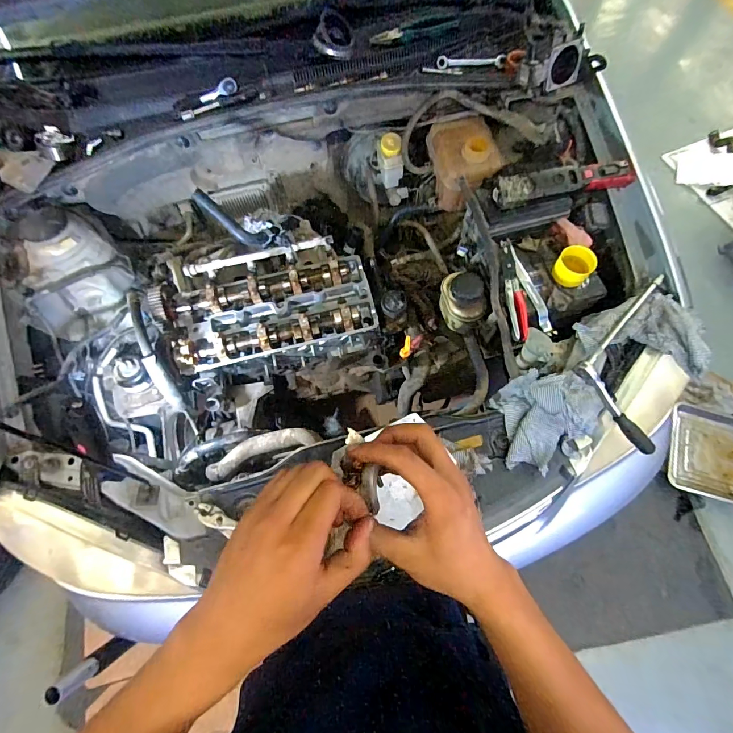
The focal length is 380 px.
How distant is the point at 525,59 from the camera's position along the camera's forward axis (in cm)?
80.3

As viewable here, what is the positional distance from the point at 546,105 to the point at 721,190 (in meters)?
1.693

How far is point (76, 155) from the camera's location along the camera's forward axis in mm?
792

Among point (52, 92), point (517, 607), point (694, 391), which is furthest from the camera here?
point (694, 391)

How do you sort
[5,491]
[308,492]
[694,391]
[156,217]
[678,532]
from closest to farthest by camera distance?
[308,492], [5,491], [156,217], [678,532], [694,391]

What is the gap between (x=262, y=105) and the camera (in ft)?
2.639

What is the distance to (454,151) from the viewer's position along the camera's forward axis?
829mm

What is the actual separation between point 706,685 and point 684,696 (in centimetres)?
7.7

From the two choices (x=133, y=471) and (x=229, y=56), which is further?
(x=229, y=56)

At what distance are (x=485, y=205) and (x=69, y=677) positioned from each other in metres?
1.245

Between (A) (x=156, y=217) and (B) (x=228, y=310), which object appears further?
(A) (x=156, y=217)

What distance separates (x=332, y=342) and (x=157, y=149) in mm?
563

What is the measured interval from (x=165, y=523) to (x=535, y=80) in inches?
44.84

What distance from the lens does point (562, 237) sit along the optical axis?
834mm

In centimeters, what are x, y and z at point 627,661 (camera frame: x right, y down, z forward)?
(92.5, 104.5, 134.8)

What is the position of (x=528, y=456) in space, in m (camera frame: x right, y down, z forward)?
(0.296, 0.165, 0.695)

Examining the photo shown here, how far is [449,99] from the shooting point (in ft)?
2.862

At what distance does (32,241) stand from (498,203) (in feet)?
3.242

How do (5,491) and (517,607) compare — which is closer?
(517,607)

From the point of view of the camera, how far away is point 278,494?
0.277 metres

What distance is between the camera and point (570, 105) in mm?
889

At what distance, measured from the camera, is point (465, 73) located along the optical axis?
864 mm

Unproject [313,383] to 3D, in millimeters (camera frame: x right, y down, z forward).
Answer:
(-155, 49, 1109)
